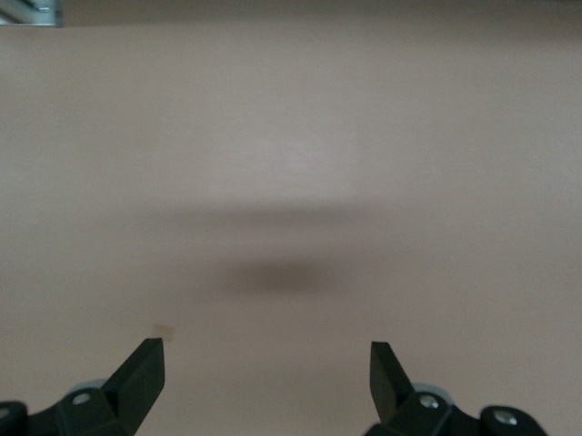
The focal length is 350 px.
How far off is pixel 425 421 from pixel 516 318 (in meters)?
0.503

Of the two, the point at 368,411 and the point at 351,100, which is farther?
the point at 368,411

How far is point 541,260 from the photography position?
49.2cm

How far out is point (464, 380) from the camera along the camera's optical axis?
0.509 m

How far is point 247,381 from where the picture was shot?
1.667 feet

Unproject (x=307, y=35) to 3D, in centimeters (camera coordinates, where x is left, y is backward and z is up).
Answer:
(-1.9, -45.8, 24.0)

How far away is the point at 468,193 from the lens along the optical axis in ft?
1.580

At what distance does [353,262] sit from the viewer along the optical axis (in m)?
0.490

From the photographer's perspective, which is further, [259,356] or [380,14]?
[259,356]

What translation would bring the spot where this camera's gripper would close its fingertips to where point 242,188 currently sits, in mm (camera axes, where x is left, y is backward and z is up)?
(58, -315, 102)

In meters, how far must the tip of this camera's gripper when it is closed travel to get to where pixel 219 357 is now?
0.380

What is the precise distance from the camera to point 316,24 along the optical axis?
0.456 metres

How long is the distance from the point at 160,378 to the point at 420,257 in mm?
415

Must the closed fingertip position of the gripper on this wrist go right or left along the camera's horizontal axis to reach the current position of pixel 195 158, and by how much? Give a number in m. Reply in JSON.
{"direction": "left", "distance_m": 0.122}

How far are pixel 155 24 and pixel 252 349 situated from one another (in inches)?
18.07

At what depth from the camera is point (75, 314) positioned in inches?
19.54

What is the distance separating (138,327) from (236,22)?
0.439m

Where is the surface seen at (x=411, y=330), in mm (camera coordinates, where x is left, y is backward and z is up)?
(-169, -500, -158)

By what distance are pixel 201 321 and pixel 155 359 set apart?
0.376 metres

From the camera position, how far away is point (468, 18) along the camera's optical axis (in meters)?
0.457

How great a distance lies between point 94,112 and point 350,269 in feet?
1.336

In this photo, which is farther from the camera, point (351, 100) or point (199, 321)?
point (199, 321)

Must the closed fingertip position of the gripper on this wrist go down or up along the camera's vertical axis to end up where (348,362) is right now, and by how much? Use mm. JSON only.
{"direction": "down", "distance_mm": 147}

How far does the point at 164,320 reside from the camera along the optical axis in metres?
0.498

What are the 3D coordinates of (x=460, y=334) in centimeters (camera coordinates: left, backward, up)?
(-24.0, -50.2, -16.6)
